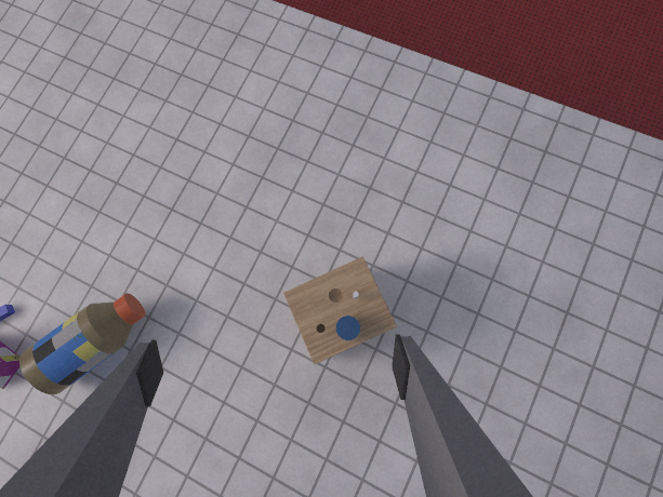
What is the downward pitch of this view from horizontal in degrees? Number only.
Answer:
78
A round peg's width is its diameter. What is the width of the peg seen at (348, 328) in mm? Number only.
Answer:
20
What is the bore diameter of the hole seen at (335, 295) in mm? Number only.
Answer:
12
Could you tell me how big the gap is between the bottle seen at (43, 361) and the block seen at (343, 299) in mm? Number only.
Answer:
153
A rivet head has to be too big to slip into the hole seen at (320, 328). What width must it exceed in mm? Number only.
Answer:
8
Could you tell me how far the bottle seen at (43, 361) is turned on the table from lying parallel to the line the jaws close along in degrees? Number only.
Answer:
35
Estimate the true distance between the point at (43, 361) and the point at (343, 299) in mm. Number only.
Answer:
288
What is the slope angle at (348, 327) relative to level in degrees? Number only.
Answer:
0
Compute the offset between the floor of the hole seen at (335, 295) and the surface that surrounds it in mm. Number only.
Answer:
5
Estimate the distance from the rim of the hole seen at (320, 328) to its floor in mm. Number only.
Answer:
9
